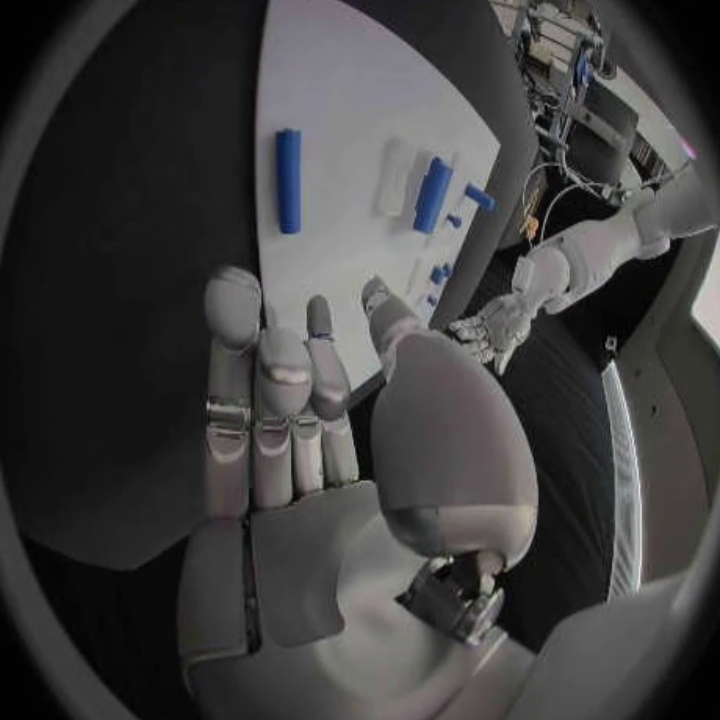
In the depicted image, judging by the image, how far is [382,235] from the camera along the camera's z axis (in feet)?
0.660

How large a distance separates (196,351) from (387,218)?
0.194 m

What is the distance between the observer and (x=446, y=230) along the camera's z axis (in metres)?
0.285

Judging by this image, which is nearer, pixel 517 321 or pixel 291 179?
pixel 291 179

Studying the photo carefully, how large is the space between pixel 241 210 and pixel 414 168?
0.526 ft

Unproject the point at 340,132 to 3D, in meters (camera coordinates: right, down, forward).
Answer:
(-0.013, -0.122, 0.110)

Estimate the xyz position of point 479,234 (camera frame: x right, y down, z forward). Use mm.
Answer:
(281, -237, 417)

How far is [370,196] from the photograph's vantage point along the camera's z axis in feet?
0.528

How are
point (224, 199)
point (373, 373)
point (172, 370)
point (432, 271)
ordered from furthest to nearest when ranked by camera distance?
point (373, 373)
point (432, 271)
point (172, 370)
point (224, 199)

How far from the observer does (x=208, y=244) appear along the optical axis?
0.335 ft

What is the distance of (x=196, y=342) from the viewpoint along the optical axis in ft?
0.423

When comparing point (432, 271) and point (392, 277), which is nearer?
point (392, 277)

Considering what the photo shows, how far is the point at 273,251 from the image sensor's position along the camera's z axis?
0.437 feet

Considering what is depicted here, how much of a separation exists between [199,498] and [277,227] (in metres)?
0.308

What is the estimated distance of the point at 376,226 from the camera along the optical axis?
0.615 feet

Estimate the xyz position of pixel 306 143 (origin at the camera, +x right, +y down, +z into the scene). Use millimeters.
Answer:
(-33, -107, 102)

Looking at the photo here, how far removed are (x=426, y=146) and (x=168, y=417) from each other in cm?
31.3

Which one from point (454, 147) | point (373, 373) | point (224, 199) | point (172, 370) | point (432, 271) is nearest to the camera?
point (224, 199)

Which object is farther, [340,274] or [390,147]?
[340,274]

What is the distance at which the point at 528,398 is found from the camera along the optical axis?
1.128 meters

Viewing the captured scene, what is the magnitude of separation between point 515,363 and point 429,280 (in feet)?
4.442

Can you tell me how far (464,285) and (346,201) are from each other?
0.533 meters

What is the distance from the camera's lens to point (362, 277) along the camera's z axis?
219mm
